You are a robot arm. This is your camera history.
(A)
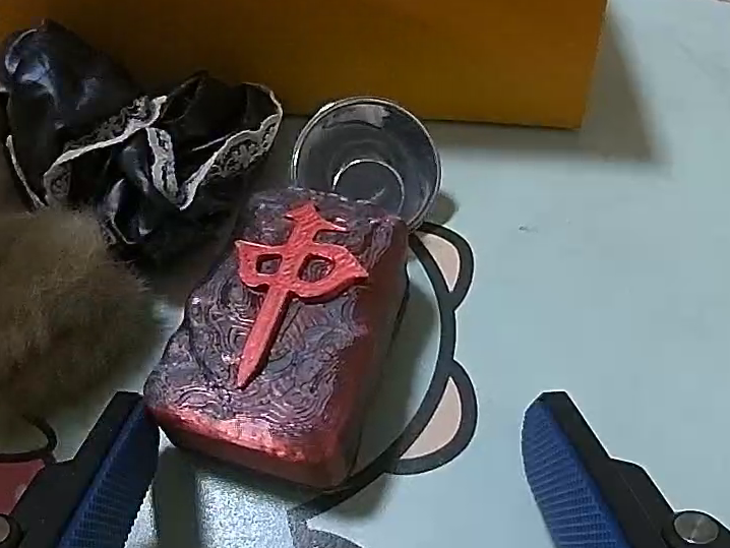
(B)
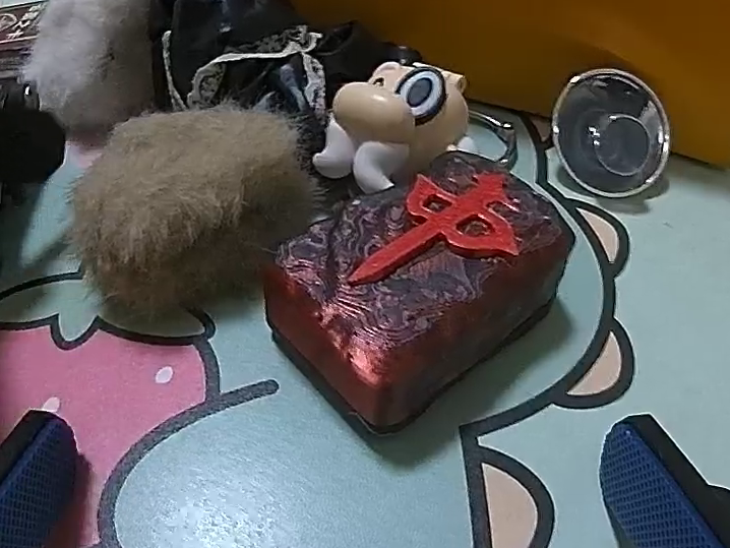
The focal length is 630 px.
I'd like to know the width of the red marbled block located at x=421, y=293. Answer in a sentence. Edge to edge, the red marbled block located at x=421, y=293 spans 0.040 m.
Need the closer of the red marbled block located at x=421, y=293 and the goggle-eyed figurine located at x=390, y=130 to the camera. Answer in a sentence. In the comparison between the red marbled block located at x=421, y=293 and the goggle-eyed figurine located at x=390, y=130, the closer to the camera is the red marbled block.
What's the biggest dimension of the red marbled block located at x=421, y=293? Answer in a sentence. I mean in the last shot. Physically, the red marbled block located at x=421, y=293 is about 0.059 m in length.
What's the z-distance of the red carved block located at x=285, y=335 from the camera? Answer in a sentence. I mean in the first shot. The estimated depth of the red carved block located at x=285, y=335 from the camera is 0.116 m.
